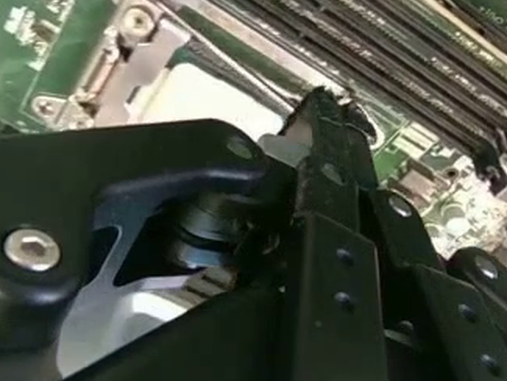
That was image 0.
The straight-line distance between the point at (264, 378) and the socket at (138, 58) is 13.3 centimetres.
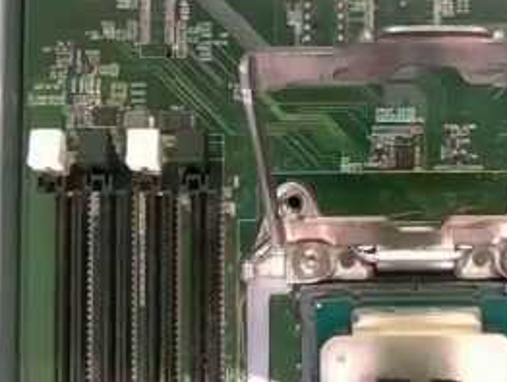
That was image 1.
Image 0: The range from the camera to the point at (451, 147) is 19.7 centimetres.
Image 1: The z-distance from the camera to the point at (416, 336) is 16.5 centimetres.
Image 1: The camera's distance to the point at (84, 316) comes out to 18.4 centimetres.
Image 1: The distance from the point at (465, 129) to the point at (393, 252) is 3.3 centimetres.
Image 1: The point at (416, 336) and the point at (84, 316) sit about 7.5 centimetres from each other.
